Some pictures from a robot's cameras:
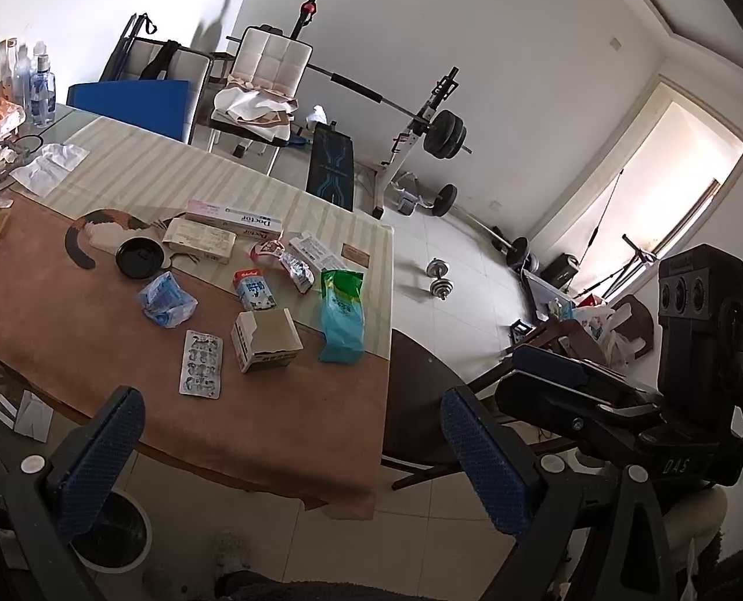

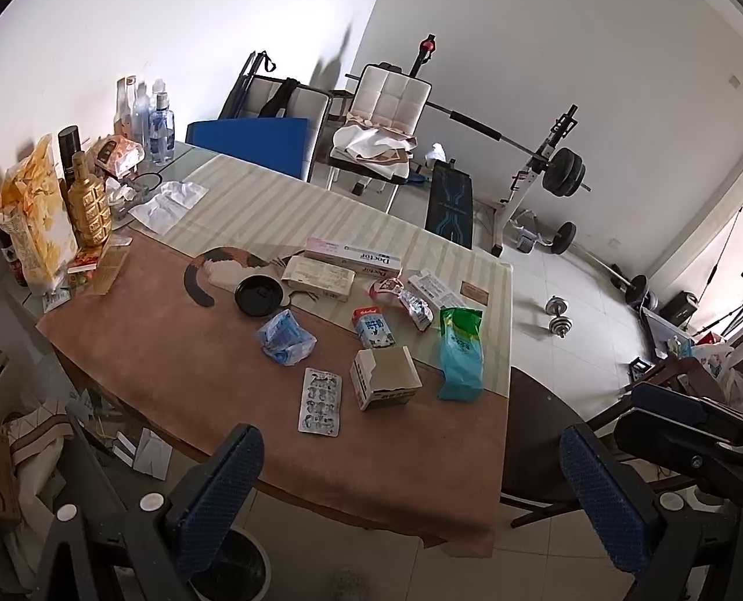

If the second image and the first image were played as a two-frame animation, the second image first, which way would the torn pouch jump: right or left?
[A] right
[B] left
[B]
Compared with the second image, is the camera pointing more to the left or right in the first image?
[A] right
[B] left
[A]
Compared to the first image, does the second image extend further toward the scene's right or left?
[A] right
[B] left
[B]
